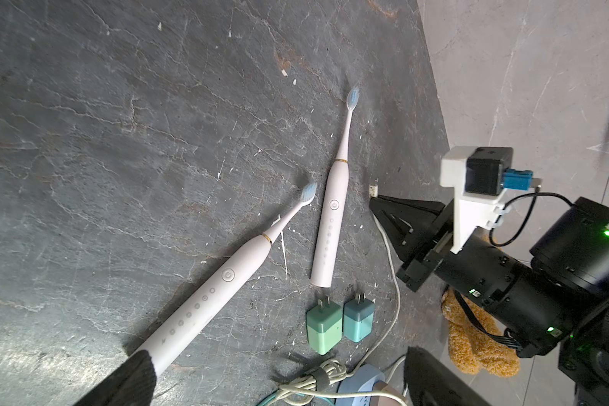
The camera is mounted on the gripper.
the toothbrush near [337, 183] lateral position vs fingertips (m): right by 0.063
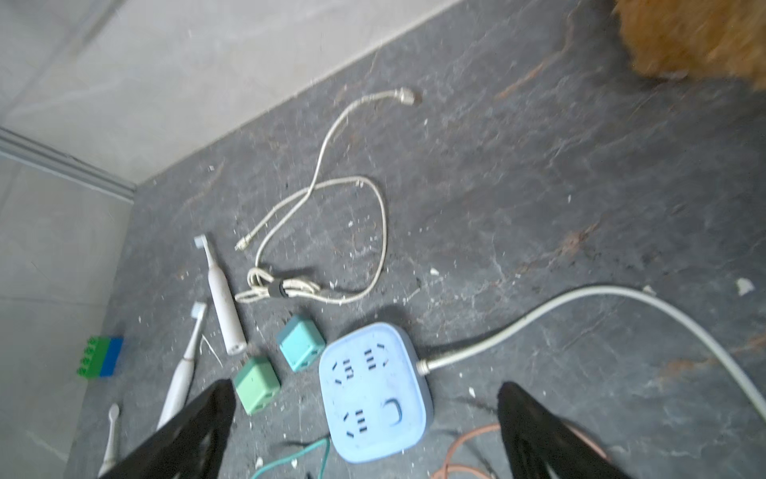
the blue power strip lateral position vs fingertips (m): right by 0.005
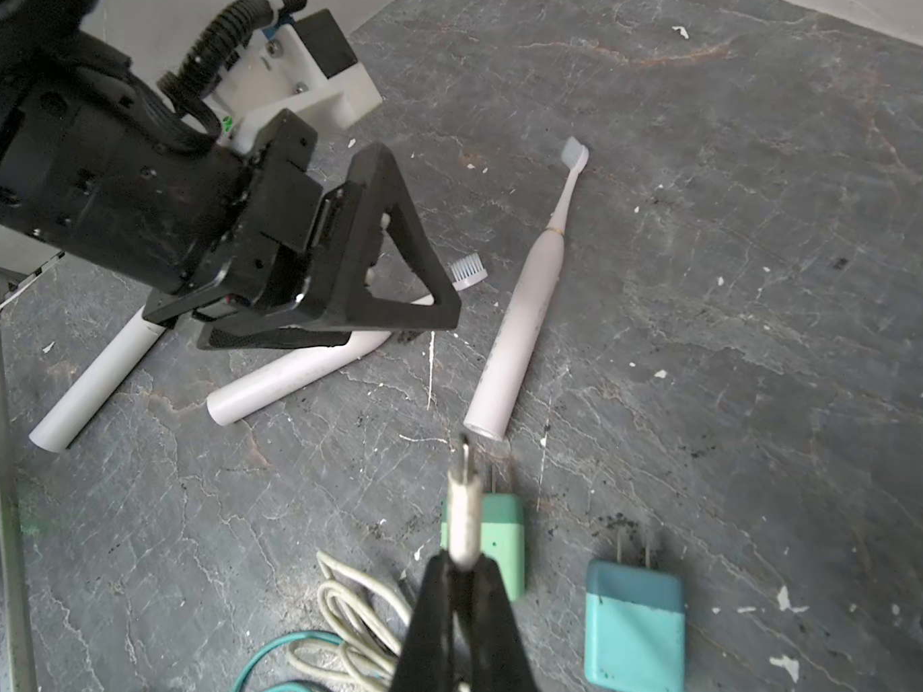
the green charger near [501, 506] lateral position vs fingertips (m): right by 0.016
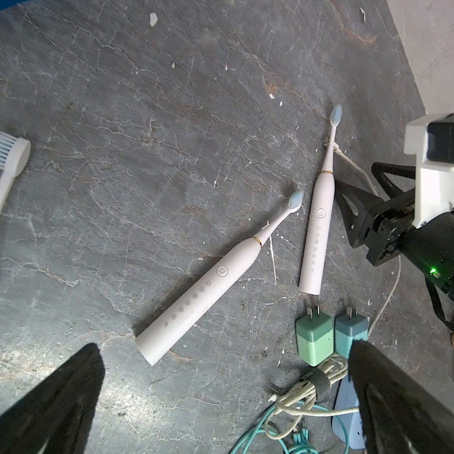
the teal adapter near [350, 324] lateral position vs fingertips (m): right by 0.164
